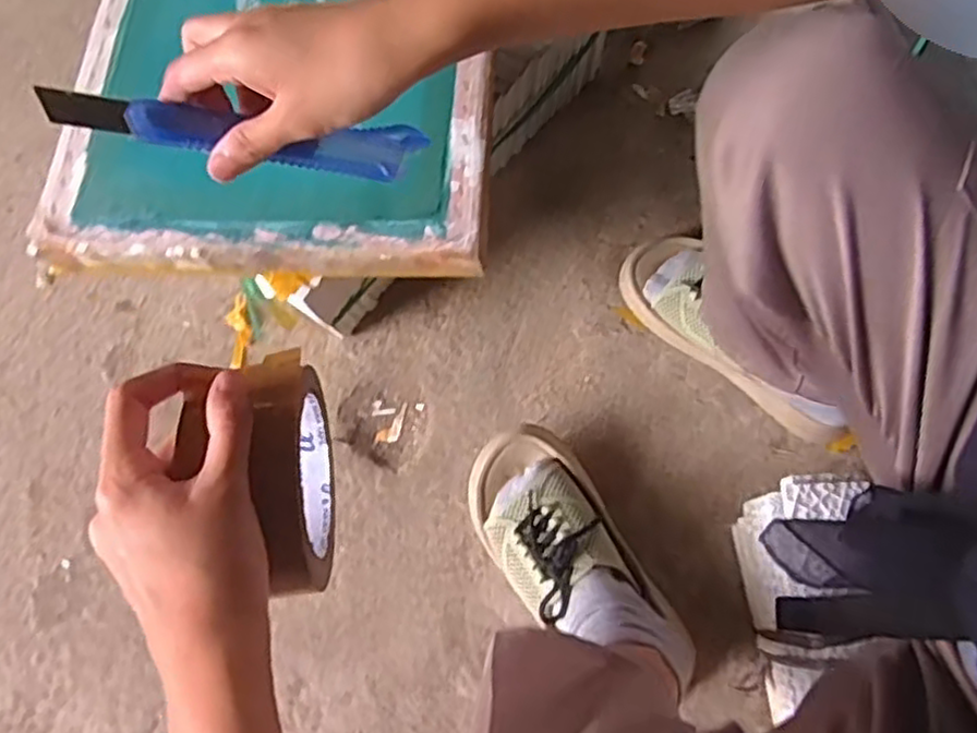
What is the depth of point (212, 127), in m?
0.336
